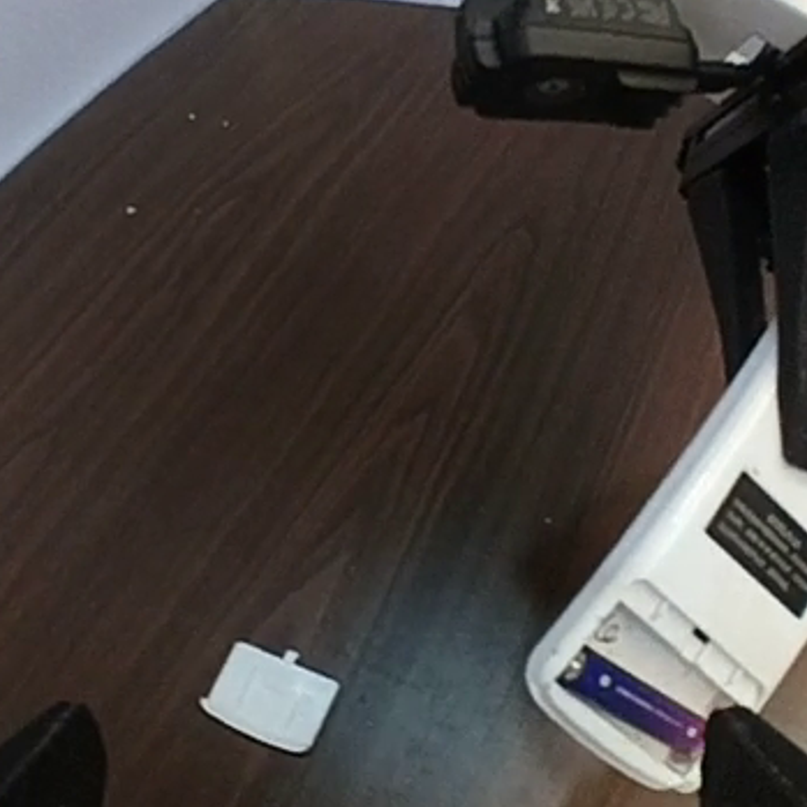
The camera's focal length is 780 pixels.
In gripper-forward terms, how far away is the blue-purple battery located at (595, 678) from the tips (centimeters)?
4.5
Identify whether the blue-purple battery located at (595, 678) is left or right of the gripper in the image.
right
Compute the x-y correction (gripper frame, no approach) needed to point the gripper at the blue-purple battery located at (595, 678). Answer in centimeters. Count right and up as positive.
(4.1, -3.6)
